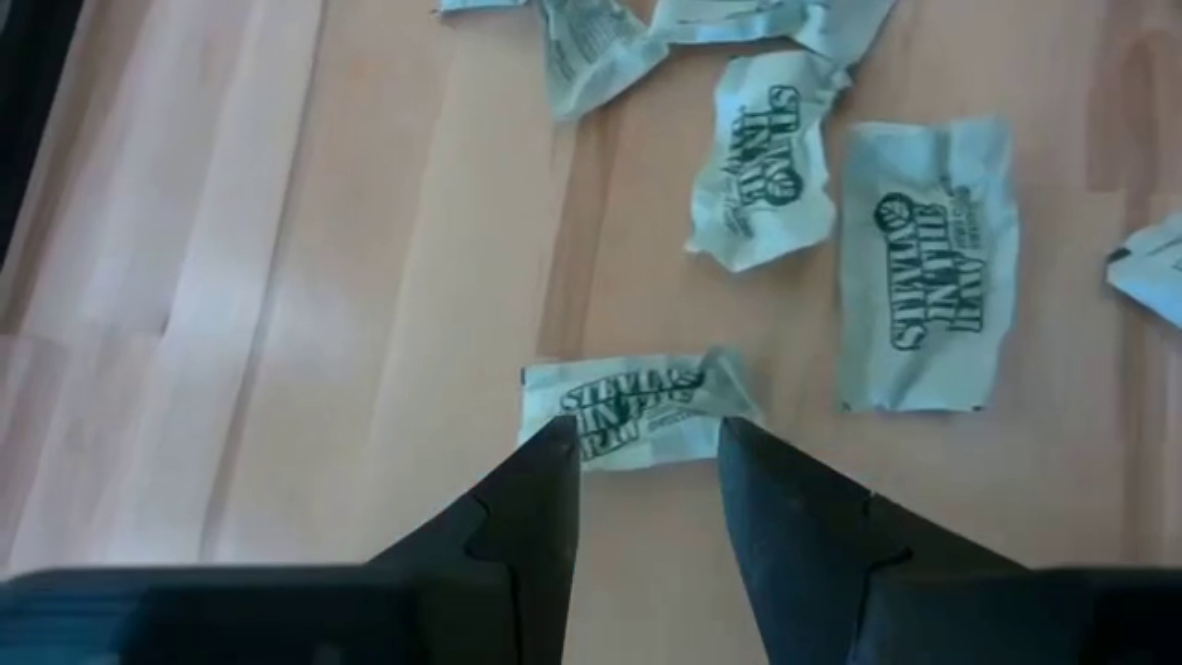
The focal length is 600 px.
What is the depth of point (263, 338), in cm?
17.5
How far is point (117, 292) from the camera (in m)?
0.201
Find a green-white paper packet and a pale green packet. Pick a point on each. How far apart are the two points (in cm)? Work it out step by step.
Green-white paper packet: at (929, 215), depth ≈ 11.6 cm
Pale green packet: at (651, 403), depth ≈ 12.5 cm
Gap across the image ≈ 6.6 cm
Depth gap = 12.5 - 11.6 = 0.9 cm
Straight-line distance = √(gap across the image² + depth gap²) = √(6.6² + 0.9²) = 6.7 cm
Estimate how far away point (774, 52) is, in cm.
13.2
